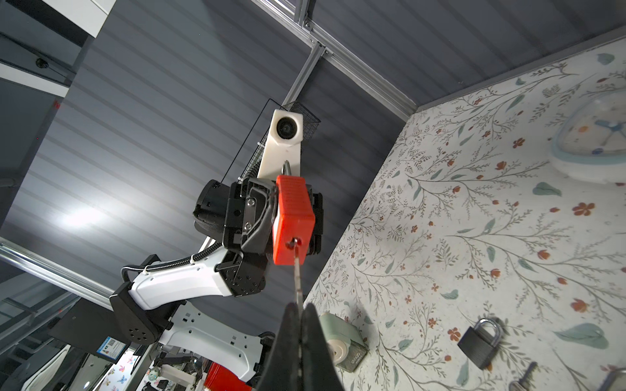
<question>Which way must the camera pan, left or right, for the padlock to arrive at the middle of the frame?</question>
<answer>Right</answer>
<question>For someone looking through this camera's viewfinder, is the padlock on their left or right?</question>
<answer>Right</answer>
